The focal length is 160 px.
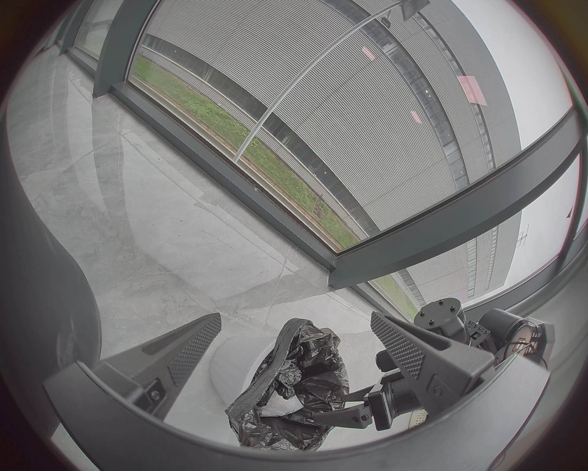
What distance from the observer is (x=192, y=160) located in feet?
1.619

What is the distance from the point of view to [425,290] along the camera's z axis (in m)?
0.935

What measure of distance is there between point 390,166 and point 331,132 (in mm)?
249

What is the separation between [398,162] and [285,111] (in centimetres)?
43.5

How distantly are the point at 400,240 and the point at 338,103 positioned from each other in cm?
54.7

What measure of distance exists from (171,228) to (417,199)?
87.5 centimetres

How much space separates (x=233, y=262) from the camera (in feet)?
1.549

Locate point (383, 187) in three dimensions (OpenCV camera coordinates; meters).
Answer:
(0.345, -0.191, 0.546)

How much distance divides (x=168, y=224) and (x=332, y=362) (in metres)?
0.528

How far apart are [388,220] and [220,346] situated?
74.9 centimetres

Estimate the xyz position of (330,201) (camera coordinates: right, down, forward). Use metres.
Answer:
(0.153, -0.150, 0.647)

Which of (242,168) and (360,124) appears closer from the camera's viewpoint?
(360,124)

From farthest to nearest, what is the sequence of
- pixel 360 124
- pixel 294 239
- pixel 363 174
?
pixel 294 239 > pixel 363 174 > pixel 360 124

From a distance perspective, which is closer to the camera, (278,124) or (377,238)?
(278,124)

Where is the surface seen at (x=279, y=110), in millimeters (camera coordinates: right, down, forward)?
(-48, -405, 424)

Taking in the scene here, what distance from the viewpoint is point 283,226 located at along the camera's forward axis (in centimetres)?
63.8

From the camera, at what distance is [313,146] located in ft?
1.645

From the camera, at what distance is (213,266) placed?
42.3 cm

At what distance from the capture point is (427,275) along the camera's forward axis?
0.850 meters

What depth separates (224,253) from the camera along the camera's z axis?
0.463m

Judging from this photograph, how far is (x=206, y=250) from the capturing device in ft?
1.402

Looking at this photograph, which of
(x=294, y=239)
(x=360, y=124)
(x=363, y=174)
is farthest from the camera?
(x=294, y=239)
